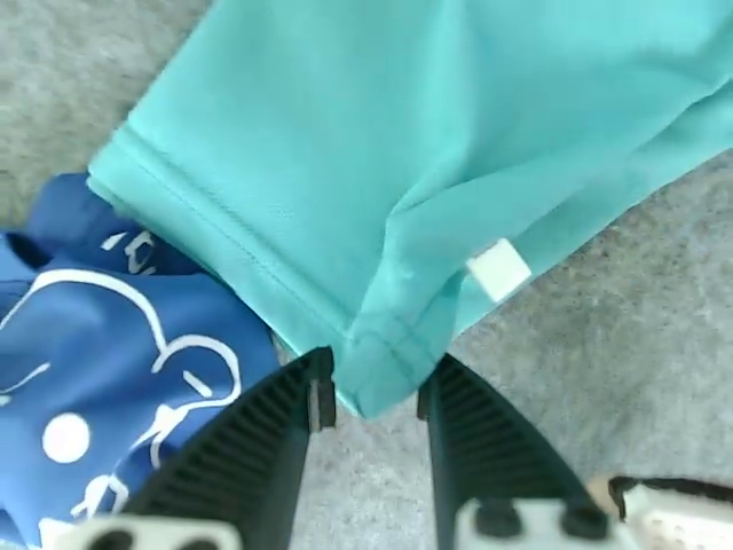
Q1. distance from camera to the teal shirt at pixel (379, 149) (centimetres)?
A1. Close to 17.7 centimetres.

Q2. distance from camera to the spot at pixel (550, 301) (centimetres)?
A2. Close to 20.5 centimetres.

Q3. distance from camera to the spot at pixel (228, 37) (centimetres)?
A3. Close to 16.6 centimetres.

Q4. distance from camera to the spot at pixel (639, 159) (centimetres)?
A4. Close to 16.1 centimetres.

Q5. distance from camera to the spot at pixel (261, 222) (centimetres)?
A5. Close to 17.7 centimetres.

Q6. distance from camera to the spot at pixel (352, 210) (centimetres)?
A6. Close to 18.0 centimetres.

